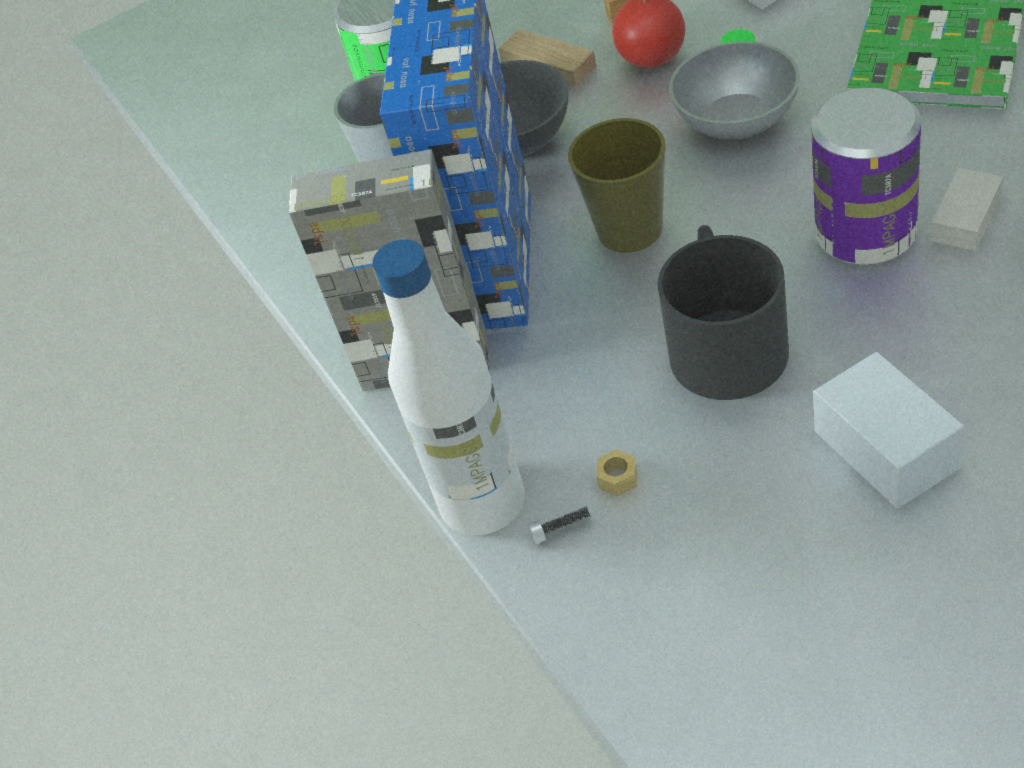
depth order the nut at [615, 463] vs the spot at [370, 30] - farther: The spot at [370, 30].
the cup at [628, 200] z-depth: 104.1 centimetres.
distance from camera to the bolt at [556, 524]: 92.4 centimetres.
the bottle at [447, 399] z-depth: 84.0 centimetres.
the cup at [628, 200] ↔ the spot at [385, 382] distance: 22.4 centimetres.
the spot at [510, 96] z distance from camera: 122.1 centimetres.
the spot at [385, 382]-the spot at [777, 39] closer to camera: The spot at [385, 382].
